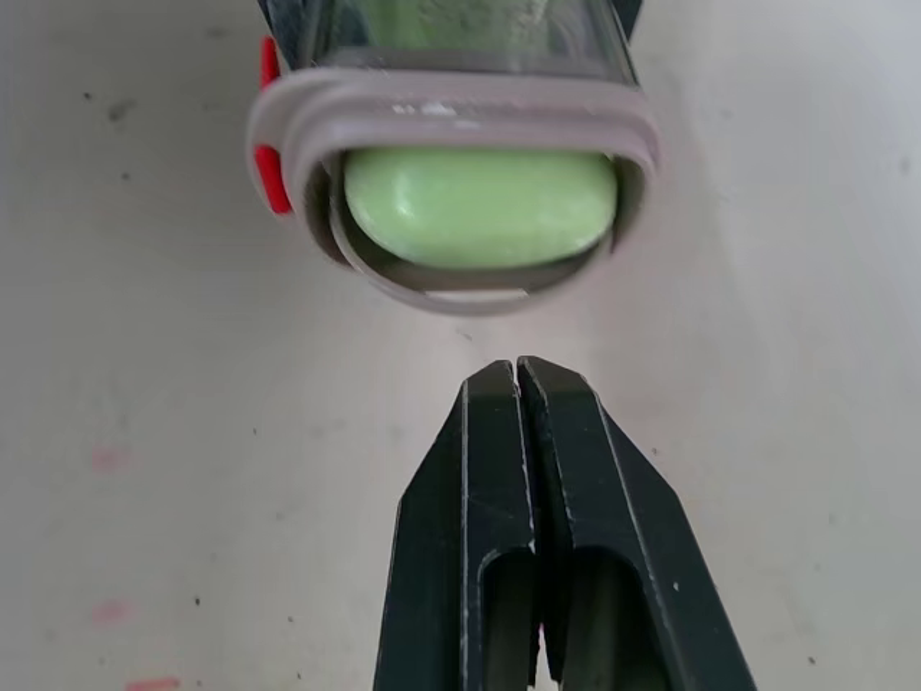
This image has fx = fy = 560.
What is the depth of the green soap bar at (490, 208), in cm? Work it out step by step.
Real size ≈ 4.1 cm
Opposite edges: (350, 208), (615, 208)
Size in pixels = 615 - 350 = 265 px
Depth = focal length × real size / size in pixels = 560 × 4.1 / 265 = 8.7 cm
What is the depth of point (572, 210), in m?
0.083
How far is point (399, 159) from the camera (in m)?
0.081
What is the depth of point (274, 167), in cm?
9.0
